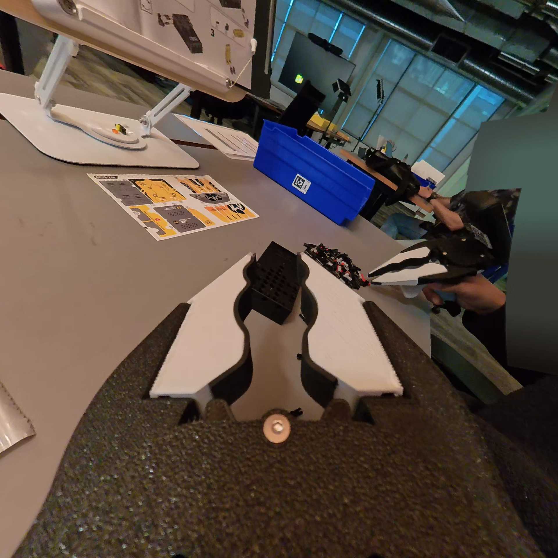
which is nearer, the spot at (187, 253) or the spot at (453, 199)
the spot at (187, 253)
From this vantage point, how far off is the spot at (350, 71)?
4.769 metres
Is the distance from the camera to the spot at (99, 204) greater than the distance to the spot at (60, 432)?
yes
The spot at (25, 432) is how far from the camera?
0.112 metres
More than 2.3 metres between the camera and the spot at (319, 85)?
yes
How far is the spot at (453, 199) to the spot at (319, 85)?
4.792 metres
